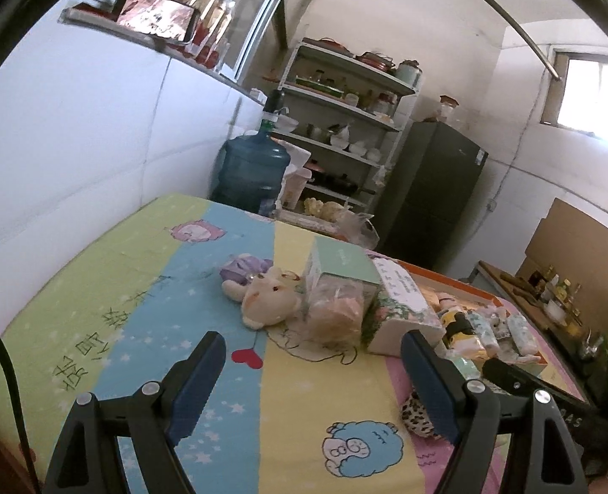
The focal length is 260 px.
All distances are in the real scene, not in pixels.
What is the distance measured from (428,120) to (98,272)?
7.367 ft

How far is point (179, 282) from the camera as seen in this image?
259 mm

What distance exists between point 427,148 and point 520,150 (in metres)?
0.875

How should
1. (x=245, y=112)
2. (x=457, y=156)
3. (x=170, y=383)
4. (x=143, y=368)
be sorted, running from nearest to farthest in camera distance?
(x=170, y=383) → (x=143, y=368) → (x=245, y=112) → (x=457, y=156)

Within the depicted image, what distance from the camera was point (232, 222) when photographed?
0.432 m

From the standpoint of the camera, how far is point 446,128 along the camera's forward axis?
1602 mm

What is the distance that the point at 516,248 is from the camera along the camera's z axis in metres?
1.423

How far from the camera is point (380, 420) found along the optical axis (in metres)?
0.180

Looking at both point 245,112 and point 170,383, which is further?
point 245,112

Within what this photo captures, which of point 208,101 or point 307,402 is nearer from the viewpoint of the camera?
point 307,402

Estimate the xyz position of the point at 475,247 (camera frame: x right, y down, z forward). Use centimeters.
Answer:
(143.4, -1.3, 184.4)

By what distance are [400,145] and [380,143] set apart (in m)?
0.197

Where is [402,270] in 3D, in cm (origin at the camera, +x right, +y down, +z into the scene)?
(13.4, 3.1, 33.4)

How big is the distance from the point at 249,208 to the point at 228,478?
95.9 cm

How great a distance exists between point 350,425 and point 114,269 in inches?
11.24

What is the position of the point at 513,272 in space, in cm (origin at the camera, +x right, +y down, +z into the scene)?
(149.0, 15.5, 140.0)

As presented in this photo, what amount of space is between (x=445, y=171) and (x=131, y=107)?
6.662ft

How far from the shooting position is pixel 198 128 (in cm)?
57.7

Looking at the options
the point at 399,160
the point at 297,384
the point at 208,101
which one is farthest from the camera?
the point at 399,160

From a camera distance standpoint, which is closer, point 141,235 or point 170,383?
point 170,383

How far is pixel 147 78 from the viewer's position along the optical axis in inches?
10.53

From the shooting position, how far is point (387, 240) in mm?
2013

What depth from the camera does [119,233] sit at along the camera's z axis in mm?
296
